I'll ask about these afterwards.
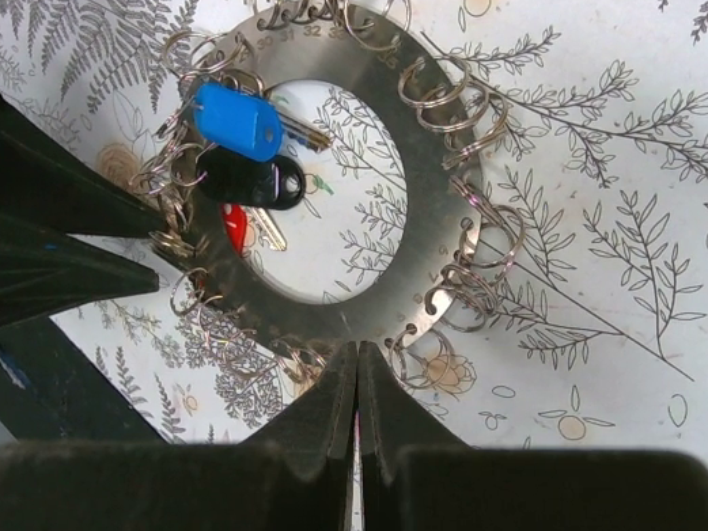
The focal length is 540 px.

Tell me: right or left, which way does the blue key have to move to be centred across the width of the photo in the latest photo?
Right
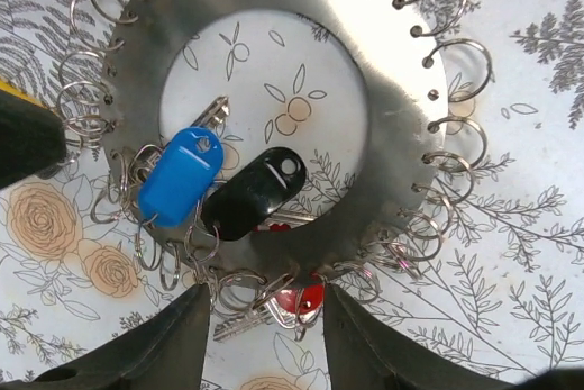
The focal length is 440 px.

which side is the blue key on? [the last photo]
Left
